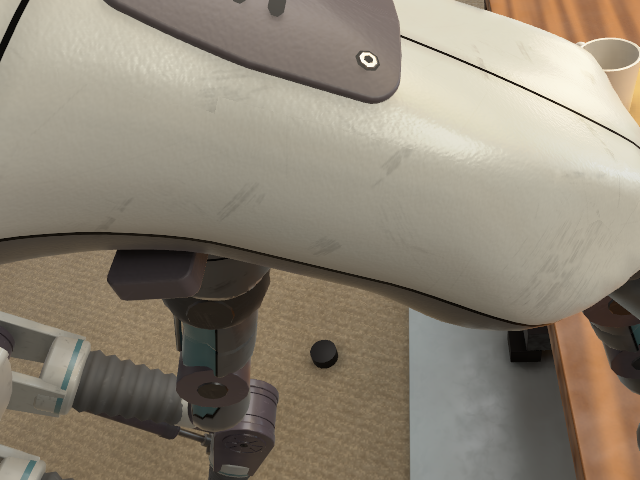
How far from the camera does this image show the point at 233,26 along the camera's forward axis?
2.92 inches

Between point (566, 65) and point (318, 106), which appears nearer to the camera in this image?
point (318, 106)

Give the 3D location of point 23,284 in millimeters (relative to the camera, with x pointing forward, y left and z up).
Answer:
(2017, 996, -150)

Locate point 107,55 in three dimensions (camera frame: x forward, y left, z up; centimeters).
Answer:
(6.9, 2.4, 2.1)

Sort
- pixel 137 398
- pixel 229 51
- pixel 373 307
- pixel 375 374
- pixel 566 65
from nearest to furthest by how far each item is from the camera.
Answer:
pixel 229 51, pixel 566 65, pixel 137 398, pixel 375 374, pixel 373 307

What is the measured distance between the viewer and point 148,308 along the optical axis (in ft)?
6.001

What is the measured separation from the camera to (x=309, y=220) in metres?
0.081

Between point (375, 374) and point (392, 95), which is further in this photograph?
point (375, 374)

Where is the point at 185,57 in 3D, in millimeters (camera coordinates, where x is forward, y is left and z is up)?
(72, 16, 22)

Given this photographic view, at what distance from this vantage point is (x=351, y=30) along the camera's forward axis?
3.16 inches

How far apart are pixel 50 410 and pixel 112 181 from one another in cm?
92.9

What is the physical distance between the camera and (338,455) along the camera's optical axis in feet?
4.584

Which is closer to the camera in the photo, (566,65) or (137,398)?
(566,65)

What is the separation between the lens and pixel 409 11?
0.097 metres

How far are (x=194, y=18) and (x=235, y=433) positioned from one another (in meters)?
0.933

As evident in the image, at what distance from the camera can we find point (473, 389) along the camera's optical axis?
1431 mm

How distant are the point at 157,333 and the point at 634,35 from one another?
1.395 metres

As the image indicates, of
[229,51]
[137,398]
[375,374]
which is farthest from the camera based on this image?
[375,374]

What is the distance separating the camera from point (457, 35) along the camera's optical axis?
0.314 feet

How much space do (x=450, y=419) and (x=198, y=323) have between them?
134.0 cm

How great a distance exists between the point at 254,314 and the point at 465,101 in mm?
104

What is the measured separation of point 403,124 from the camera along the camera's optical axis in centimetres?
7.8

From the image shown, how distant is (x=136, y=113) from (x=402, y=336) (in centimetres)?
155.0
